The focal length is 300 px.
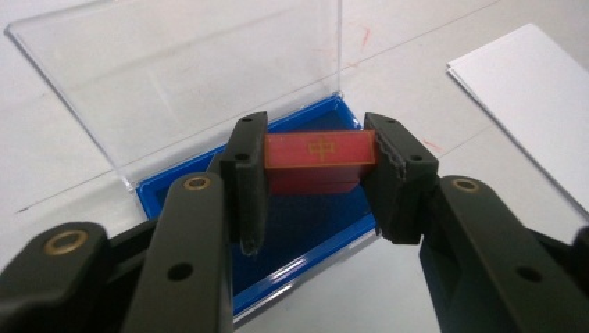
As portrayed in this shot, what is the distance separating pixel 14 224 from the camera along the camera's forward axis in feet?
0.525

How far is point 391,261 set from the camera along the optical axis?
0.173 m

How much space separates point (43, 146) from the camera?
0.178 m

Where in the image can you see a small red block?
(321, 154)

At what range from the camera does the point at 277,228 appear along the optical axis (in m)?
0.159

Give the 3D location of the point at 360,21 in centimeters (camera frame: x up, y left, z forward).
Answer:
(11.9, -5.4, 24.6)

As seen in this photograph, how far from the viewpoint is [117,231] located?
164mm

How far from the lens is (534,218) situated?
192mm

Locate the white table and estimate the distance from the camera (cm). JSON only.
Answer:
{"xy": [417, 63], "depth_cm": 23.4}

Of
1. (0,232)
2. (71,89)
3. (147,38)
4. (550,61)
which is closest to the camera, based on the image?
(0,232)

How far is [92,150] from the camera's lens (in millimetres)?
180

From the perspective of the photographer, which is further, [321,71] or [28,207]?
[321,71]

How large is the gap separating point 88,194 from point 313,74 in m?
0.163

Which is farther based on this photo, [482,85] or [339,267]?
[482,85]

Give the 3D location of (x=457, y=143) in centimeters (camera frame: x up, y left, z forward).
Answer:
(1.6, -11.3, 20.9)

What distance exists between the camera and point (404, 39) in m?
0.243

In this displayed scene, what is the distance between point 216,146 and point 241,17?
0.371 ft

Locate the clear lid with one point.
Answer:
(181, 77)

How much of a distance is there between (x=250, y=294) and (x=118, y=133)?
127mm

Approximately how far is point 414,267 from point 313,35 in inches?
7.10
